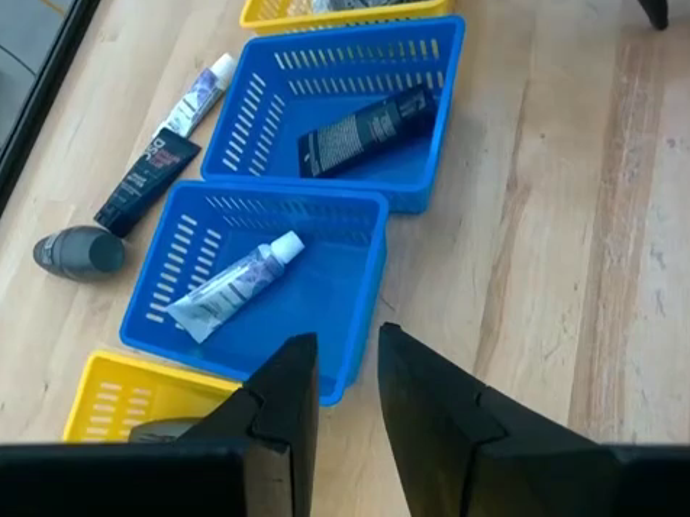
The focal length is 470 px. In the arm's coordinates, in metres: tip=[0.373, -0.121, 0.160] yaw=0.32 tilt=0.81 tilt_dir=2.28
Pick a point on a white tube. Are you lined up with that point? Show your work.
White tube: at (200, 312)
Going straight down, the gripper lands at: (432, 404)
Gap right in the picture ≈ -0.142 m
Gap up in the picture ≈ 0.063 m
Picture right, in the arm's axes = (cos(yaw), sin(yaw)) = (cos(0.32), sin(0.32)) = (0.949, 0.315)
Picture up, in the arm's axes = (-sin(yaw), cos(yaw)) = (-0.315, 0.949)
Move = gap right × picture right + gap up × picture up = -0.142 × (0.949, 0.315) + 0.063 × (-0.315, 0.949) = (-0.155, 0.015) m
Goal = tip + move = (0.373, -0.121) + (-0.155, 0.015) = (0.218, -0.106) m
Distance to move = √((-0.155)² + 0.015²) = 0.156 m
Lined up (within 0.02 m)? 0.156 ≥ 0.02, so no
